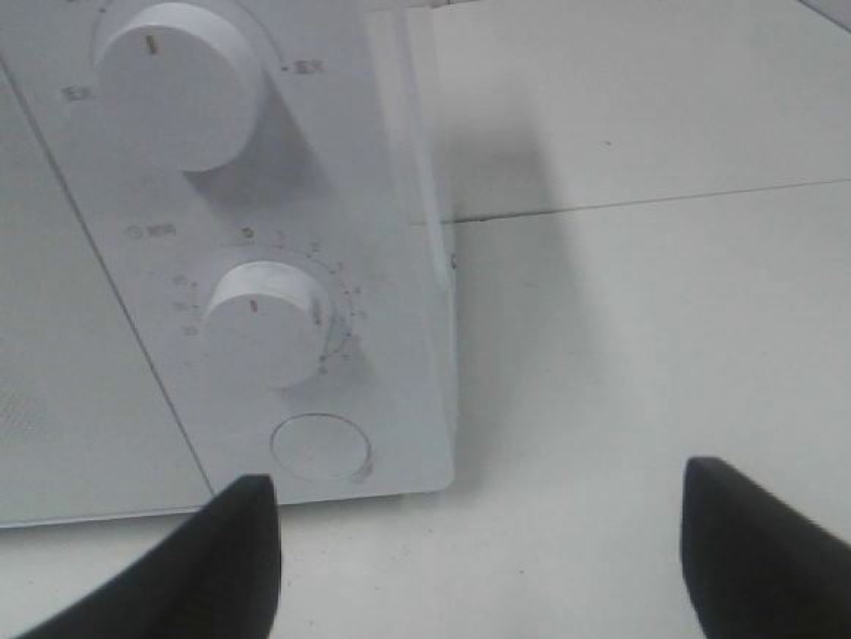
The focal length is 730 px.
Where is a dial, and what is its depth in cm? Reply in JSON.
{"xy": [183, 87], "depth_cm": 17.8}
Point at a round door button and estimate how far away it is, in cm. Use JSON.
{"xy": [314, 446], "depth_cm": 26.8}
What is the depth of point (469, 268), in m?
0.447
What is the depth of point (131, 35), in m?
0.172
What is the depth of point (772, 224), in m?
0.469
